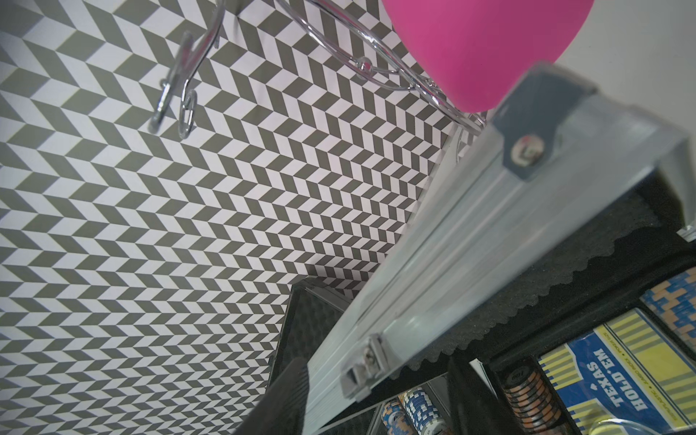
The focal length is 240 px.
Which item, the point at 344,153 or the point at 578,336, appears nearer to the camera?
the point at 578,336

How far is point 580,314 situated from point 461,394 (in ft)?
0.626

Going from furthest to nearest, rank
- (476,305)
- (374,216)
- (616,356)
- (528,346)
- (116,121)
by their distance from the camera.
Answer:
(374,216)
(116,121)
(528,346)
(616,356)
(476,305)

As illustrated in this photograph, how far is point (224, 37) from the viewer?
11.43 inches

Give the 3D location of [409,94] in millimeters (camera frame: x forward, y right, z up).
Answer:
(394, 88, 191)

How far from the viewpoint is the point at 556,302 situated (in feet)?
0.659

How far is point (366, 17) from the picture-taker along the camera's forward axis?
331mm

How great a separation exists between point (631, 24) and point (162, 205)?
55.5cm

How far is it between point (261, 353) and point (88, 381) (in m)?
0.282

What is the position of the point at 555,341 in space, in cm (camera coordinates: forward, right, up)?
(21.1, 17.3, -9.7)

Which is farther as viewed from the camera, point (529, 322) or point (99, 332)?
point (99, 332)

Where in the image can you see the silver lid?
(471,241)

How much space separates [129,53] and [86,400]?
551mm

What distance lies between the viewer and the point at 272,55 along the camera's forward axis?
315 millimetres

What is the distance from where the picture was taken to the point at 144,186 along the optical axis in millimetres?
327

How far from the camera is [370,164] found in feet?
1.407

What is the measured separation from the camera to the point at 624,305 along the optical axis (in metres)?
0.179

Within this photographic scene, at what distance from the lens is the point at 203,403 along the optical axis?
0.552m
